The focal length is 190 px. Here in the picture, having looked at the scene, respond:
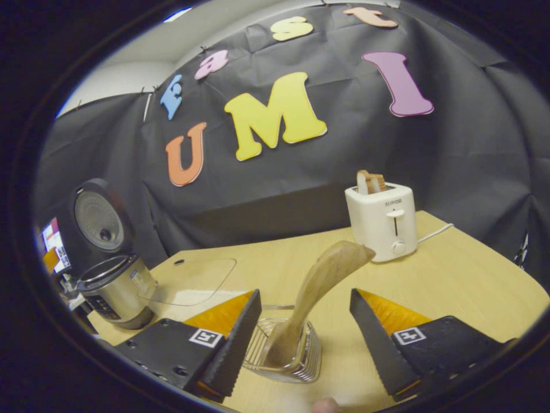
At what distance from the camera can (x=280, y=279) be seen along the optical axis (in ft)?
1.34

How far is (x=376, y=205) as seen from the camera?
0.34 metres

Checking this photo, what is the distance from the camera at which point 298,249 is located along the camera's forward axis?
0.56 m

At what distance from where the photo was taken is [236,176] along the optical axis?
706 mm

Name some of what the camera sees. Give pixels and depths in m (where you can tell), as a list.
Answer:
- wooden spoon (322, 284)
- clear container (189, 281)
- open cooker (116, 290)
- white toaster (384, 221): 0.335 m
- wire chopstick holder (288, 351)

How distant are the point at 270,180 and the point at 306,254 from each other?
0.31m

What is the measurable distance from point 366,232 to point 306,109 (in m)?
0.46

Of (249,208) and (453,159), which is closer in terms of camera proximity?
(453,159)

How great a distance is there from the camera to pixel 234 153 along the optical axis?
2.293 ft

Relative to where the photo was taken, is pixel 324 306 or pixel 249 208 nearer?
pixel 324 306

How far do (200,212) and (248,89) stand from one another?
63.0cm

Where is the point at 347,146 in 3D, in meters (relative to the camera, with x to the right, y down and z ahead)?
(0.209, -0.209, 0.509)

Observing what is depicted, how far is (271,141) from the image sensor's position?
615 mm

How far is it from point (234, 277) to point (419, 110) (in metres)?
0.78

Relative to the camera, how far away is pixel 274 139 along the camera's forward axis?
608 mm

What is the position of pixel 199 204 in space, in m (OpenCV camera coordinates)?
(-0.347, -0.017, 0.811)

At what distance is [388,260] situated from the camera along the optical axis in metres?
0.35

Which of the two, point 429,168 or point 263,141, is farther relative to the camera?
point 263,141
